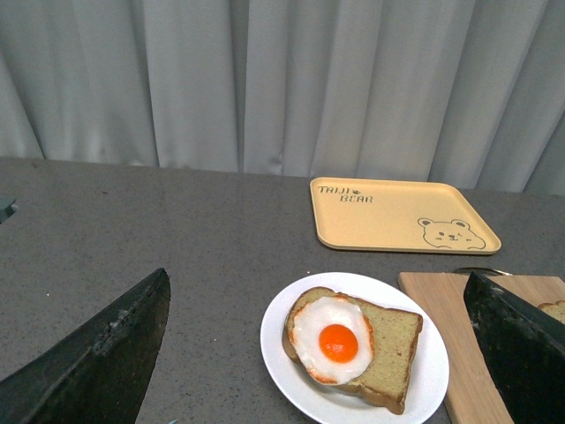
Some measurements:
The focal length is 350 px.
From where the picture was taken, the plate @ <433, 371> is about 358 mm away.
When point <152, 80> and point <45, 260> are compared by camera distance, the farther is point <152, 80>.
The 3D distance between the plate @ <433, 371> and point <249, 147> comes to 529 mm.
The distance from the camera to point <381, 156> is 735 mm.
